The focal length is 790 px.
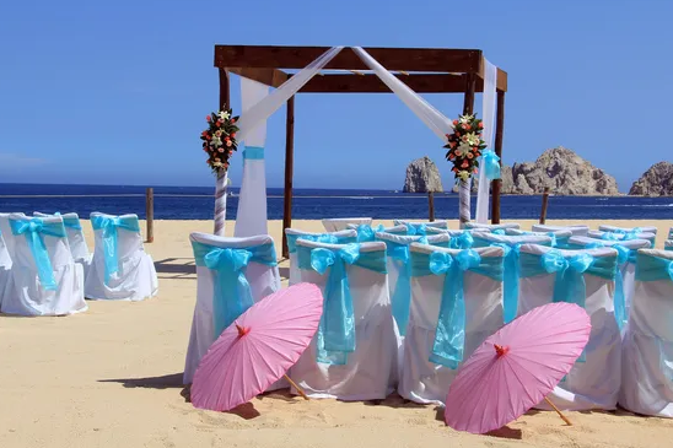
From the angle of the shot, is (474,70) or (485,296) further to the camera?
(474,70)

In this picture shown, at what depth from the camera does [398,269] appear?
5.54 metres

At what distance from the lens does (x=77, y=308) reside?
7404mm

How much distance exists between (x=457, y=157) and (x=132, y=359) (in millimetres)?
4719

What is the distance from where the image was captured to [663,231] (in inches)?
728

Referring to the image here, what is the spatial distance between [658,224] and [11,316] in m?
17.8

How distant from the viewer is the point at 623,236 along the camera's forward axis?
6.19m

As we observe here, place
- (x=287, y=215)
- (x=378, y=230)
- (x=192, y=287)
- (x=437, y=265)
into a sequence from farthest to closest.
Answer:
(x=287, y=215)
(x=192, y=287)
(x=378, y=230)
(x=437, y=265)

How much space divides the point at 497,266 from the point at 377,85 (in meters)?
7.61

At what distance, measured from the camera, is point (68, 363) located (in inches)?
209

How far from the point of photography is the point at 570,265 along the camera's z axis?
4380 mm

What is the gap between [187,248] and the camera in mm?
13361

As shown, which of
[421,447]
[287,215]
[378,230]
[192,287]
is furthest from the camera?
[287,215]

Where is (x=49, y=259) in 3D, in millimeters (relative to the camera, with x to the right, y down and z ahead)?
(-2642, 328, 7283)

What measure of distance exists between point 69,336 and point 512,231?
11.8 ft

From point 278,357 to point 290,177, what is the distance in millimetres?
7936

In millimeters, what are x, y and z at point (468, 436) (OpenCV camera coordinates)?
(640, 1031, 3872)

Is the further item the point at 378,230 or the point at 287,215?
the point at 287,215

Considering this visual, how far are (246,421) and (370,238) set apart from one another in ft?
7.45

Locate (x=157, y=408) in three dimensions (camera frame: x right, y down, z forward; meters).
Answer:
(-0.97, 1.00, 4.29)

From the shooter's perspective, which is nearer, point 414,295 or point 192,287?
point 414,295

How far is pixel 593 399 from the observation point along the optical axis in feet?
14.4

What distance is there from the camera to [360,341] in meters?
4.60
